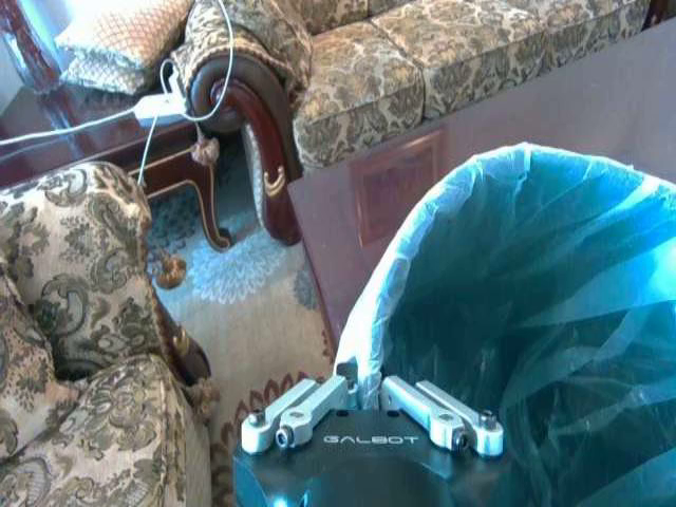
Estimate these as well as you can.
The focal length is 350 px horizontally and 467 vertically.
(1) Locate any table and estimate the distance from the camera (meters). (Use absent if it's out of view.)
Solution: (391, 190), 0.83 meters
